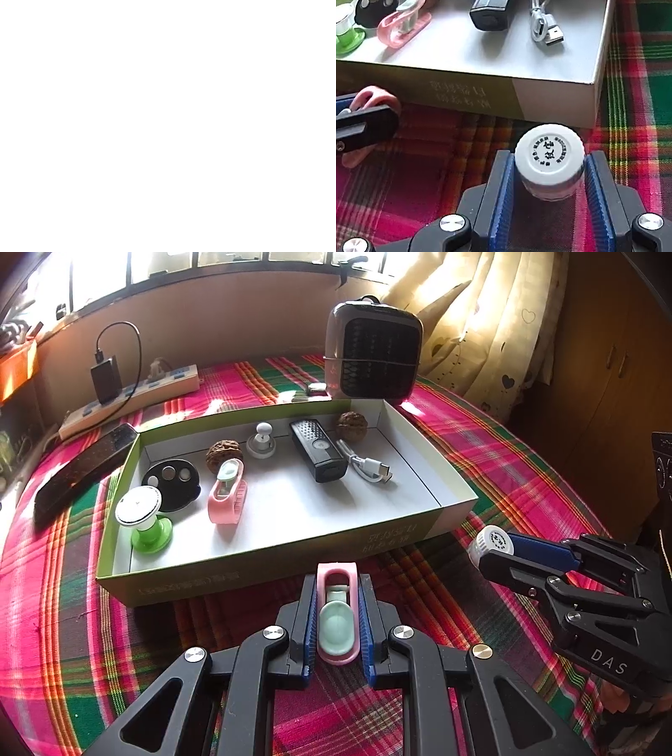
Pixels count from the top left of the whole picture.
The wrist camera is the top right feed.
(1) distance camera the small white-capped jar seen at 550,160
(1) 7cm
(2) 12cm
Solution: 2
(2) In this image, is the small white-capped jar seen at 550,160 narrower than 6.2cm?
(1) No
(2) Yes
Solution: 2
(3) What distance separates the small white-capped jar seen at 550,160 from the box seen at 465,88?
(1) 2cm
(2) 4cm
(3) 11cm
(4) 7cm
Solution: 4
